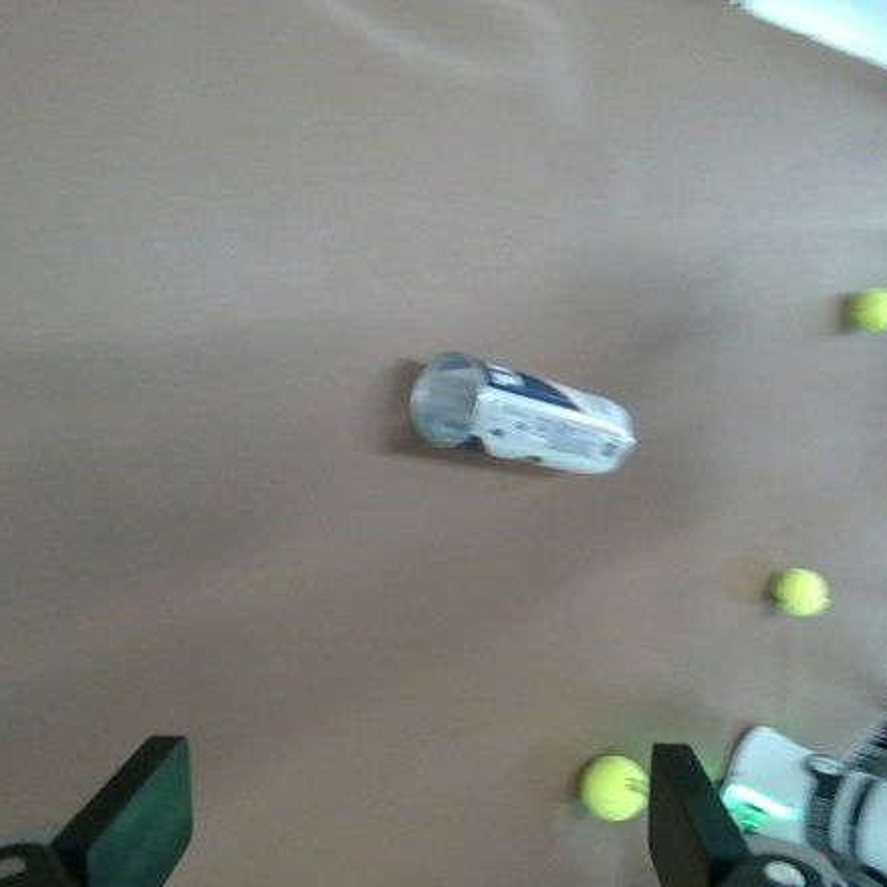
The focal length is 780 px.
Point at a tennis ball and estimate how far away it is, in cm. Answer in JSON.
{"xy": [613, 781], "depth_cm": 83.1}
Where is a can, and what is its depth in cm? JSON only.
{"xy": [474, 404], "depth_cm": 62.4}
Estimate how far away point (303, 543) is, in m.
0.579
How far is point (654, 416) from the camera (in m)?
0.879
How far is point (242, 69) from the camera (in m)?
0.503
